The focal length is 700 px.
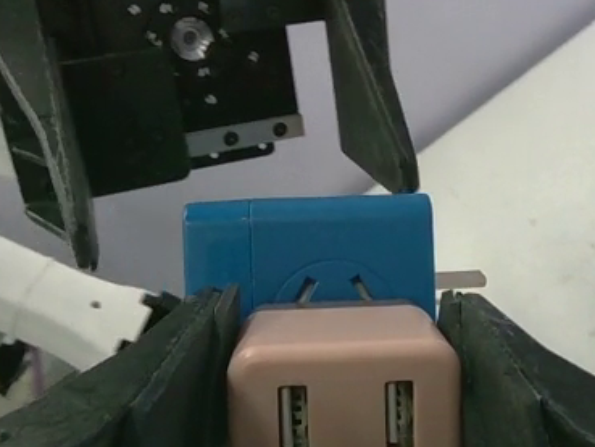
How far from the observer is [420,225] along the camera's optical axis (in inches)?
6.41

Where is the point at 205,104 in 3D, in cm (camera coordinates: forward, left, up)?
(27.9, 3.5, 4.7)

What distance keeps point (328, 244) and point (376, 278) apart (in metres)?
0.014

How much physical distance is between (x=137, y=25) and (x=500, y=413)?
21.8 cm

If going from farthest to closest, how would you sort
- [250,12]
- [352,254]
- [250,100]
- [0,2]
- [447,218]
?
[447,218]
[250,100]
[250,12]
[0,2]
[352,254]

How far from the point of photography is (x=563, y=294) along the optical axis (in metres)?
0.474

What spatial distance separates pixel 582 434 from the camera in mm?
69

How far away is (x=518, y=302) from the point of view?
1.645 feet

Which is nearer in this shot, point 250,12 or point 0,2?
point 0,2

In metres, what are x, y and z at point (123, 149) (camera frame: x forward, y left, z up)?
(0.263, 0.063, 0.027)

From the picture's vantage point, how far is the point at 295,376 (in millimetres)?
116

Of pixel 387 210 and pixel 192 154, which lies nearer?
pixel 387 210

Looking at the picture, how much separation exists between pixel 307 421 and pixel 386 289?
54 millimetres

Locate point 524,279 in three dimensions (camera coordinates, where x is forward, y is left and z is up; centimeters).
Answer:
(51.2, -17.1, -4.2)

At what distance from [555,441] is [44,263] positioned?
0.502m

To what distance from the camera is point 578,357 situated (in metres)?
0.429

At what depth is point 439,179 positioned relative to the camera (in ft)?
2.286

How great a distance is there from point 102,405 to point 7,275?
0.464 m

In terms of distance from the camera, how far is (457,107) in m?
0.770

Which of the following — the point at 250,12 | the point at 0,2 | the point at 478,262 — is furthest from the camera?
the point at 478,262

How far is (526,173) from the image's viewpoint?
602 mm

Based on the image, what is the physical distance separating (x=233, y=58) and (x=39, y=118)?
0.293 ft

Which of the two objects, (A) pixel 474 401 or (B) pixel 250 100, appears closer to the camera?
(A) pixel 474 401
